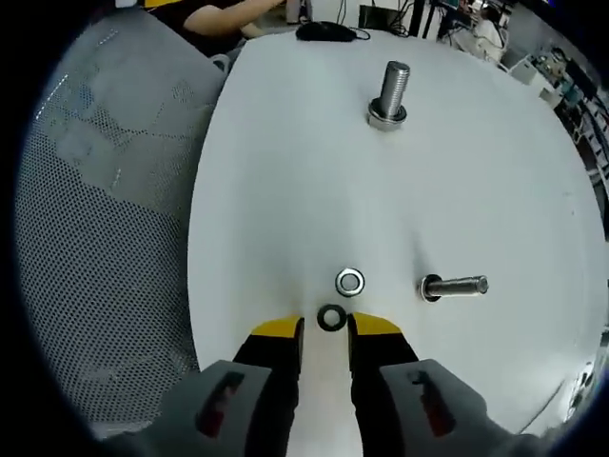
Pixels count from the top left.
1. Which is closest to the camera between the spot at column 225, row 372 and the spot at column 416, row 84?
Should be the spot at column 225, row 372.
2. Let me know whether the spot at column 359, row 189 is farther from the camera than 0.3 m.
Nope
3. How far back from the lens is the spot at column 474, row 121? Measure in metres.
The spot at column 474, row 121 sits about 0.18 m away.
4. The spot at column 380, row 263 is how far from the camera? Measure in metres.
Maybe 0.14 m.
